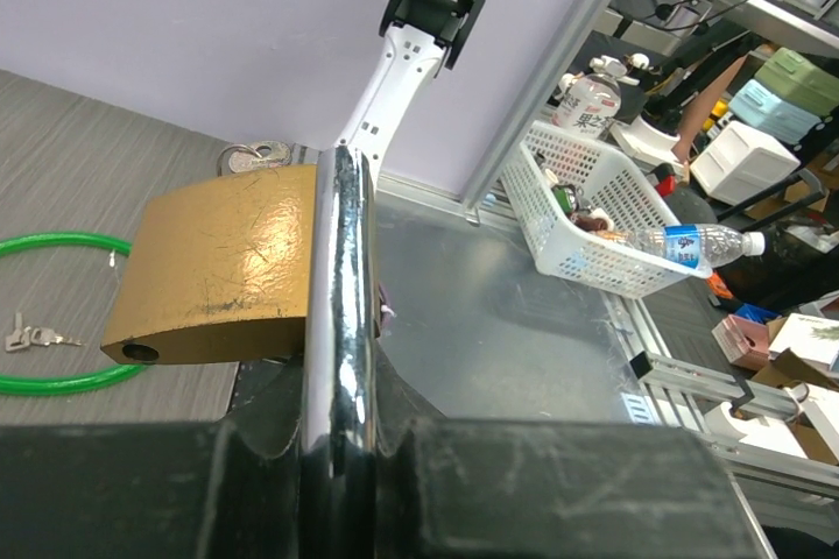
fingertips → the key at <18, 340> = 386 millimeters
